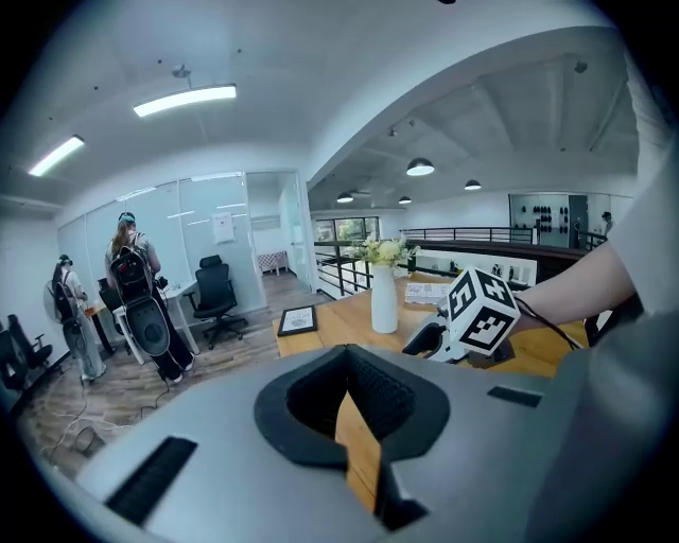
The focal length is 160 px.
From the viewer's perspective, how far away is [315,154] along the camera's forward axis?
232.6 centimetres

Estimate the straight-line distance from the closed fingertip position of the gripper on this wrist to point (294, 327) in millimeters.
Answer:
549

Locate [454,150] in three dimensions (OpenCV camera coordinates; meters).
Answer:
(3.449, -3.653, 3.601)

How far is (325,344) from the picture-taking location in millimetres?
496

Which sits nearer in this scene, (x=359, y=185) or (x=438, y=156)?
(x=438, y=156)

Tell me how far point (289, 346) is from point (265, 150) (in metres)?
3.148

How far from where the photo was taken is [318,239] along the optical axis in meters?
6.544

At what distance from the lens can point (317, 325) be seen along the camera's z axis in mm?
617

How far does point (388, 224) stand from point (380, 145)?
470.6cm

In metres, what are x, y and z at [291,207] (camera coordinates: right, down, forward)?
(-1.041, -1.294, 3.123)

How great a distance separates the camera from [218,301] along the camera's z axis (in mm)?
1934

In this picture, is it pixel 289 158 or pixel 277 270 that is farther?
pixel 277 270

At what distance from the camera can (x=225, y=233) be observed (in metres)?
2.189

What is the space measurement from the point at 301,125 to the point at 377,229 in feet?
20.288

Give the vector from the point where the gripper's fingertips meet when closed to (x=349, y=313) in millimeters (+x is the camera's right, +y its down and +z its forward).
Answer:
(28, 141, 582)

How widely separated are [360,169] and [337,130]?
11.954 feet

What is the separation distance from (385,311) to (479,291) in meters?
0.376

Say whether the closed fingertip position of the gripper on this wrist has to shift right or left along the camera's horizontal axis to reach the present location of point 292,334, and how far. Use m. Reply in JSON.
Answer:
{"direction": "left", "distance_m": 0.193}

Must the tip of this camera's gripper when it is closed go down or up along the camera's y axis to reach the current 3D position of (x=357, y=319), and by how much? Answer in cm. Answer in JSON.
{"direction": "down", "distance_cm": 15.1}

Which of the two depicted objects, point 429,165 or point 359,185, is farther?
point 359,185

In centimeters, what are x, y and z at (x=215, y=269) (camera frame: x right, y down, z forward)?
(-186.8, 0.6, 203.4)

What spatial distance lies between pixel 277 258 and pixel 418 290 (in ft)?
16.143

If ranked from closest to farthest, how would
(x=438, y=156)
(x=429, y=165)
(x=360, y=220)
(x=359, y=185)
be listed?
1. (x=429, y=165)
2. (x=438, y=156)
3. (x=359, y=185)
4. (x=360, y=220)

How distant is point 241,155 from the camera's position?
2.084m

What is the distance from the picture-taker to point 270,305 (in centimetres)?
271.2

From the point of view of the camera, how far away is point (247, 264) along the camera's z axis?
96.08 inches

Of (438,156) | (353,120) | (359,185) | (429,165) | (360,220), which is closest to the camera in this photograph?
(353,120)
